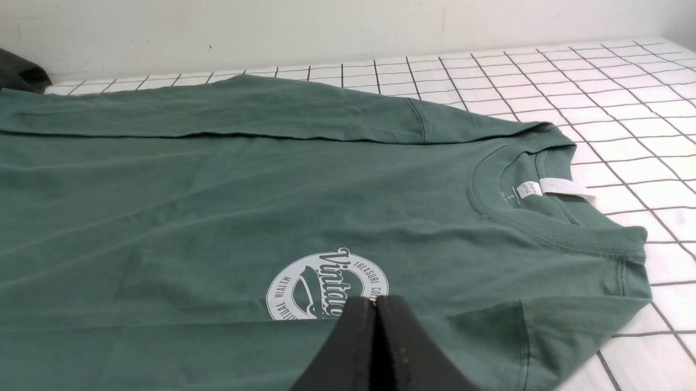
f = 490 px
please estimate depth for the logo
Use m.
around 0.333 m
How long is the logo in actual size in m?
around 0.079 m
